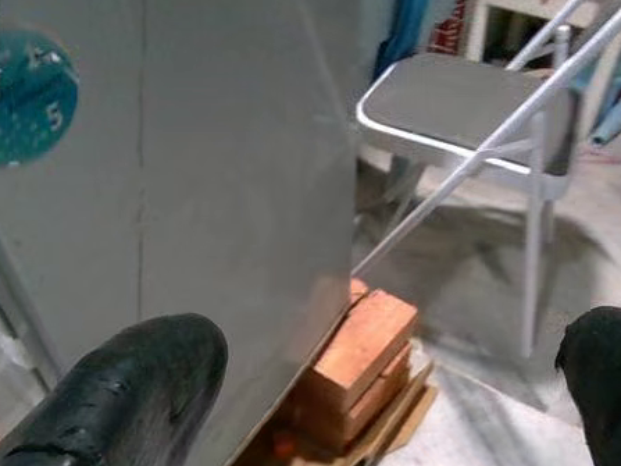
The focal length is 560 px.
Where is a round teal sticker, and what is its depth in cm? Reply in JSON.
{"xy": [7, 79], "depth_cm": 28.3}
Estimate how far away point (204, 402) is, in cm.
9.7
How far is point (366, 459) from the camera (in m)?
0.879
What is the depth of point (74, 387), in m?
0.066
